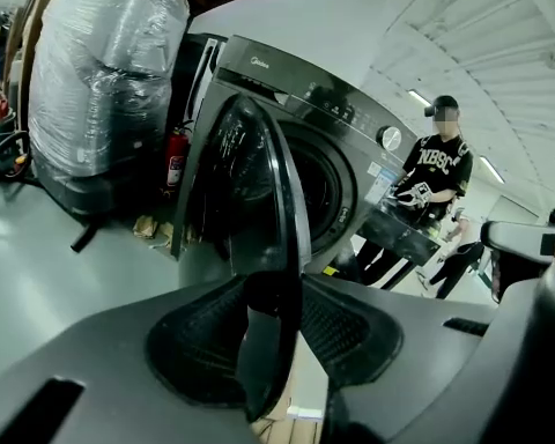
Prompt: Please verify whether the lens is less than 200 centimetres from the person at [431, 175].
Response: Yes.

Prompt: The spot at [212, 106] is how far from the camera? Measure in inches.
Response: Close to 14.1 inches.

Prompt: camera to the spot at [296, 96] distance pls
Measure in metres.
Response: It's about 0.337 metres away.

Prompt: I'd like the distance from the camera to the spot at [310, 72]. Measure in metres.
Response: It's roughly 0.306 metres from the lens.

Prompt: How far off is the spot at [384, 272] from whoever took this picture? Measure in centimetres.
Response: I'd say 124.1 centimetres.

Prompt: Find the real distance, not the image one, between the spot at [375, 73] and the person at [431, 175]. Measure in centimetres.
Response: I get 349.7 centimetres.

